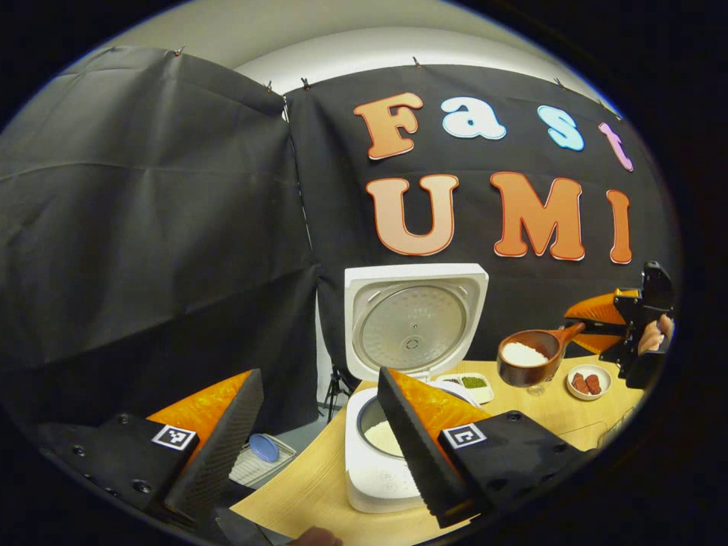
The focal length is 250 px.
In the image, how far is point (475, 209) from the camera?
73.2 centimetres

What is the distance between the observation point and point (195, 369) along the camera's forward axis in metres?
0.467

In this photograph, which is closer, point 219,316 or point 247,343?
point 219,316

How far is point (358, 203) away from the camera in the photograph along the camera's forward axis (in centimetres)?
94.2

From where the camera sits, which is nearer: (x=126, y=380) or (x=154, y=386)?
(x=126, y=380)

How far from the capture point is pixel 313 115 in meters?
0.878

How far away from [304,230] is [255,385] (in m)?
0.932

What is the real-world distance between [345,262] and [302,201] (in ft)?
1.163

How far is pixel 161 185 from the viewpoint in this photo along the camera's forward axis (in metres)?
0.375

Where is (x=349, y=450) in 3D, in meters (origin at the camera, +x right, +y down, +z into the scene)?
(-0.003, 0.292, 0.264)

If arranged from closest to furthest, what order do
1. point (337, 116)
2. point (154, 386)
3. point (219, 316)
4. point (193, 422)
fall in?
1. point (193, 422)
2. point (154, 386)
3. point (219, 316)
4. point (337, 116)

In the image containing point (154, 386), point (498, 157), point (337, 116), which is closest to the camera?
point (154, 386)

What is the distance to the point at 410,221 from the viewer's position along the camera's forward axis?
84.9 cm

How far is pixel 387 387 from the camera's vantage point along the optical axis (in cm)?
12.6

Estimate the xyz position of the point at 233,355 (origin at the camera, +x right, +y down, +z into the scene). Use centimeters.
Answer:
(-37.7, 28.4, 60.9)

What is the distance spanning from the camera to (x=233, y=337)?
60.7 centimetres

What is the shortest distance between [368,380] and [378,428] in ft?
0.401

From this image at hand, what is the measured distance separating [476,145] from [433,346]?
75.6 centimetres

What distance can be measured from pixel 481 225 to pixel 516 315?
37.3 cm

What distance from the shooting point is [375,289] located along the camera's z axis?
0.368 m

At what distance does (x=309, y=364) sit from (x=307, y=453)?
720mm

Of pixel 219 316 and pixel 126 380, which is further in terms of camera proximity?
pixel 219 316

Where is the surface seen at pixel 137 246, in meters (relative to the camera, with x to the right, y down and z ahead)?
(-0.448, -0.063, 0.327)
